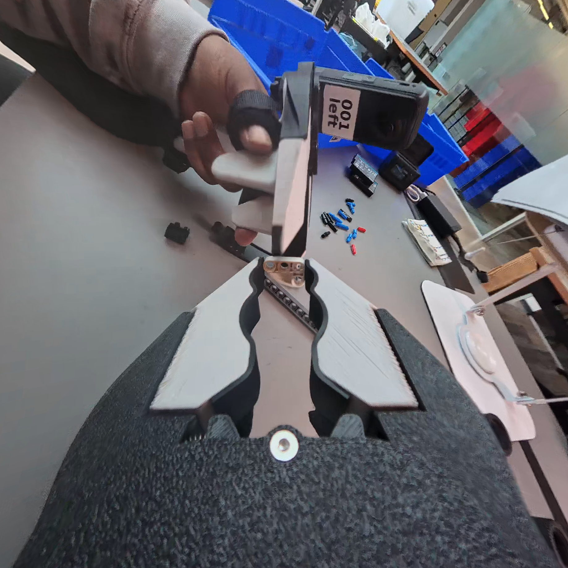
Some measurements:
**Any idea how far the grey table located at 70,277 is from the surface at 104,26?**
192 mm

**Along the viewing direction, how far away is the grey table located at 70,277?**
157 mm

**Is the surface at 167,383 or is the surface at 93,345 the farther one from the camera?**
the surface at 93,345

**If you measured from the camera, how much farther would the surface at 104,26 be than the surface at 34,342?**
56 mm

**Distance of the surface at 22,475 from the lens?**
111 mm

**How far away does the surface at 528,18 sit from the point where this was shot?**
3577 mm

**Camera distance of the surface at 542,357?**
2531 mm

